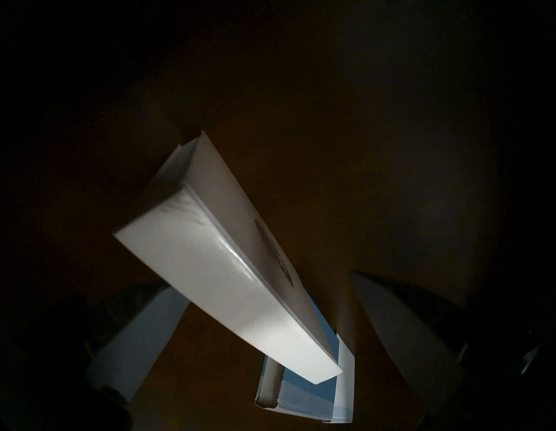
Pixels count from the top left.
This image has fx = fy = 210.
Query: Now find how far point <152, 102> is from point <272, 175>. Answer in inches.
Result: Approximately 5.4 in
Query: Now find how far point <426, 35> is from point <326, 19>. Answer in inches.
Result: Approximately 2.8 in
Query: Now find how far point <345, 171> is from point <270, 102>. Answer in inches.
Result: Approximately 3.7 in
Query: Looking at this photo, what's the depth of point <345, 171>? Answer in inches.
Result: Approximately 8.0 in
